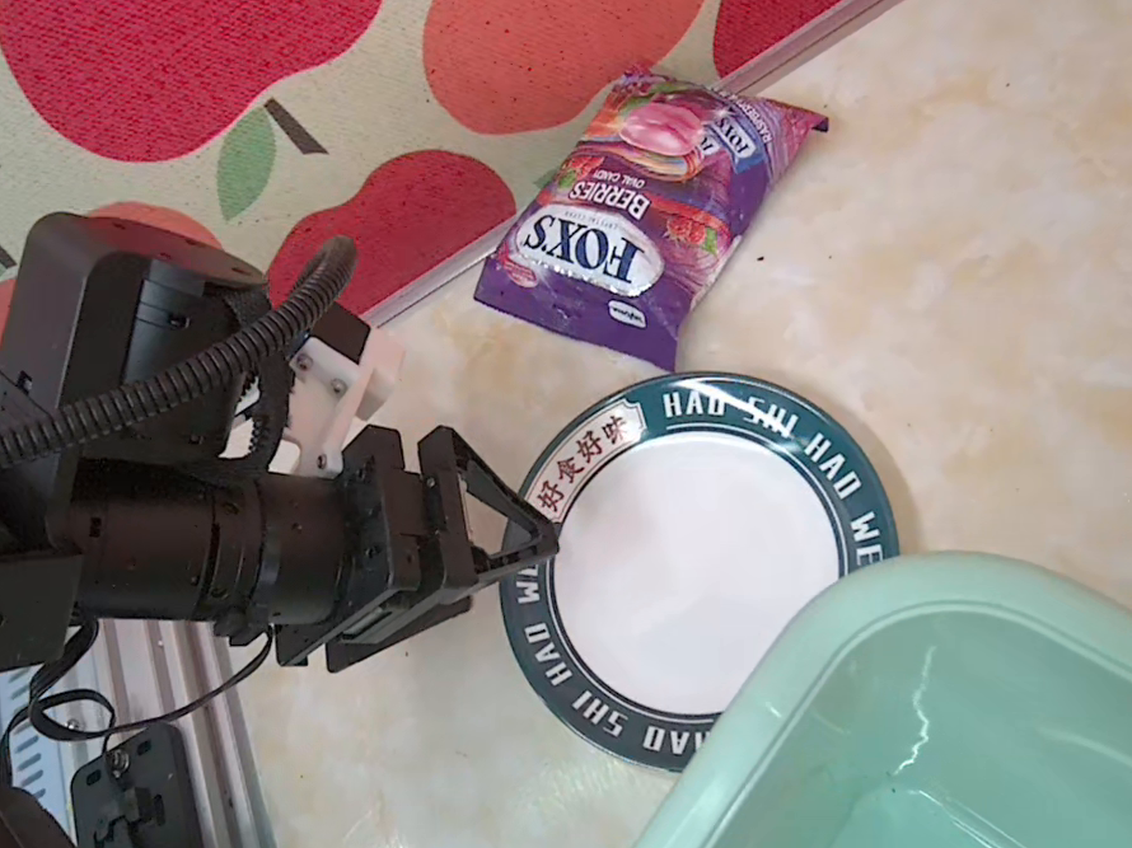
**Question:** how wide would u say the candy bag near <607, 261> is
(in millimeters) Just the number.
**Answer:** 107

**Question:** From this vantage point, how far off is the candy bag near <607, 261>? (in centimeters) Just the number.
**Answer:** 46

